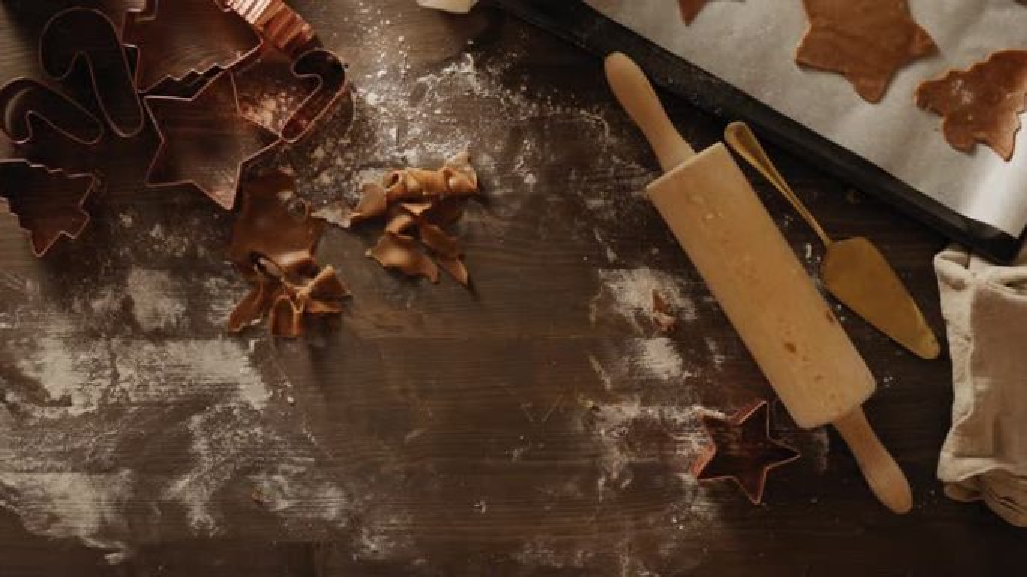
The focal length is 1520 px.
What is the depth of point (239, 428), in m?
1.174
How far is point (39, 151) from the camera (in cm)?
116.8
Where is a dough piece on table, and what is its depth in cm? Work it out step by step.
Position in the image: (415, 218)
Endpoints: (316, 217), (476, 194)
Size in the image = sqrt((476 - 316)^2 + (217 - 194)^2) = 162 px
Actual size ≈ 12.2 cm
Distance = focal length * actual size / size in the image = 1520 * 12.2 / 162 = 114.5 cm
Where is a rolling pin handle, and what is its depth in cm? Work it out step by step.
Position in the image: (646, 110)
Endpoints: (610, 54), (680, 163)
Size in the image = sqrt((680 - 610)^2 + (163 - 54)^2) = 130 px
Actual size ≈ 9.3 cm
Distance = focal length * actual size / size in the image = 1520 * 9.3 / 130 = 108.7 cm
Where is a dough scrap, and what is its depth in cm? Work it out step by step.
Position in the image: (281, 260)
Endpoints: (266, 175), (293, 335)
Size in the image = sqrt((293 - 266)^2 + (335 - 175)^2) = 162 px
Actual size ≈ 12.4 cm
Distance = focal length * actual size / size in the image = 1520 * 12.4 / 162 = 116.3 cm
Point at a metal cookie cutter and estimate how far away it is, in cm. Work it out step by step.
Position in the image: (206, 140)
Endpoints: (200, 89), (222, 208)
Size in the image = sqrt((222 - 200)^2 + (208 - 89)^2) = 121 px
Actual size ≈ 9.2 cm
Distance = focal length * actual size / size in the image = 1520 * 9.2 / 121 = 115.6 cm
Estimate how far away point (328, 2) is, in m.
1.157
